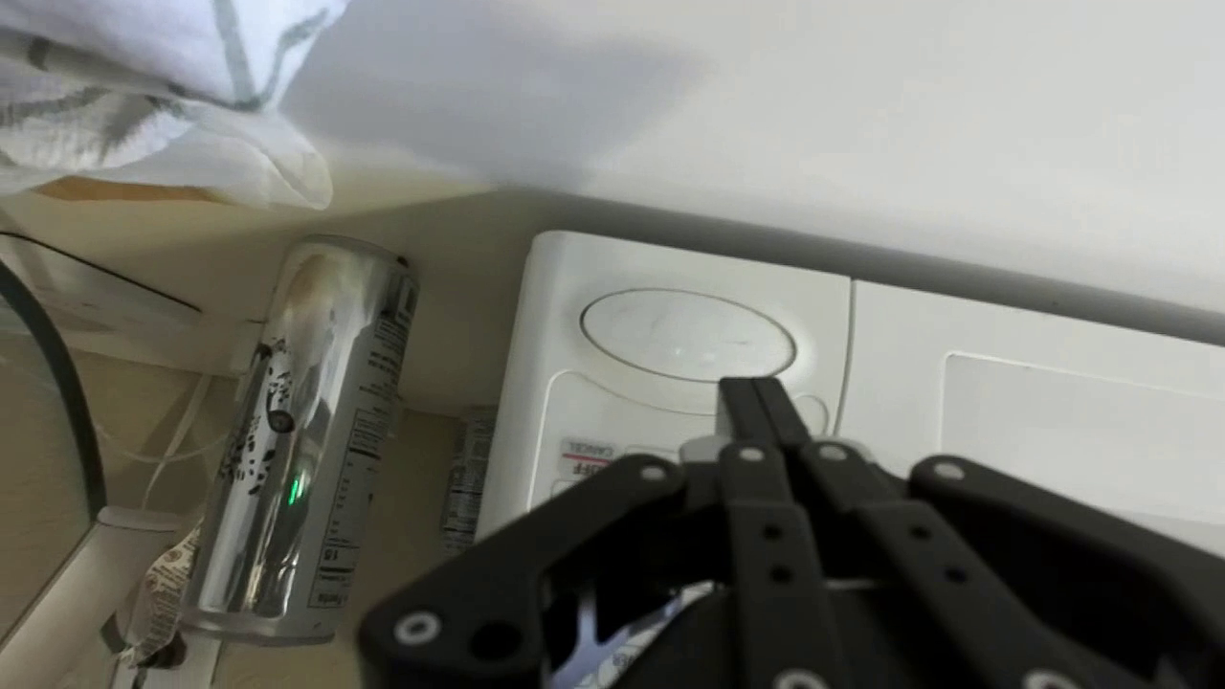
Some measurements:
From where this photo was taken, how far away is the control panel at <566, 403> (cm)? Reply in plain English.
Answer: From where the picture was taken, the control panel at <566, 403> is about 19.3 centimetres away.
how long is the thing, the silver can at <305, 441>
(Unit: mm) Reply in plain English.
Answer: At full length, the silver can at <305, 441> measures close to 146 millimetres.
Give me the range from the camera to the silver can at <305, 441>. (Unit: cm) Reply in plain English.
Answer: The silver can at <305, 441> lies at roughly 24.8 centimetres from the camera.
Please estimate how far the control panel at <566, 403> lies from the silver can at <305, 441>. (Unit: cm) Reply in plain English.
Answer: The control panel at <566, 403> and the silver can at <305, 441> sit about 11.2 centimetres from each other.
